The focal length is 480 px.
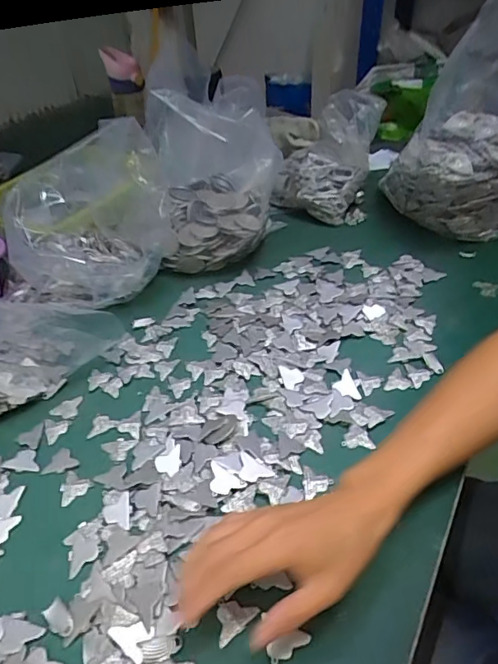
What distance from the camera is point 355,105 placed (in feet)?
2.590

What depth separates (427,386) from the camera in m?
0.512

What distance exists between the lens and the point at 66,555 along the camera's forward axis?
40.1 cm

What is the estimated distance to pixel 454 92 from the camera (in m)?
0.660

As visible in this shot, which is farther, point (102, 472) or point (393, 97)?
point (393, 97)

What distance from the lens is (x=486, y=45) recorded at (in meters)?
0.642

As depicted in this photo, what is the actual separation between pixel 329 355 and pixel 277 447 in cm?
14.2

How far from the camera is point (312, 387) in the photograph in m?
0.517

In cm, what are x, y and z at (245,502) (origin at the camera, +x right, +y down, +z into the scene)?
(-0.3, 14.7, 41.7)

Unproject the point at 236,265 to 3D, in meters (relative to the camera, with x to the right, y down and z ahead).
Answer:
(-0.019, -0.101, 0.730)

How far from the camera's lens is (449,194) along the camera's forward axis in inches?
25.53

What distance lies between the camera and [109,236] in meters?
0.672

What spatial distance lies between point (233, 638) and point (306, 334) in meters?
0.330

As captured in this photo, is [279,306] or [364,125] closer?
[279,306]

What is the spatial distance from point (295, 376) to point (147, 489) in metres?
0.194

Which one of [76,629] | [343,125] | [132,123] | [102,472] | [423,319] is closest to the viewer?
[76,629]

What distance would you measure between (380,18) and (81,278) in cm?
187.8

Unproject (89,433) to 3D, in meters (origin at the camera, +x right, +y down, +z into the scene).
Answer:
(-0.163, 0.104, 0.496)

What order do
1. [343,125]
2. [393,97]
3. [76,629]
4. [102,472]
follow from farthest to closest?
[393,97] → [343,125] → [102,472] → [76,629]

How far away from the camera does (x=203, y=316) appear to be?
24.78 inches

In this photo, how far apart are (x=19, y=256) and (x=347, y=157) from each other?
52.6 centimetres

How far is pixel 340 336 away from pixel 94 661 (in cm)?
39.6

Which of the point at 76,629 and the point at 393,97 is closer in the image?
the point at 76,629
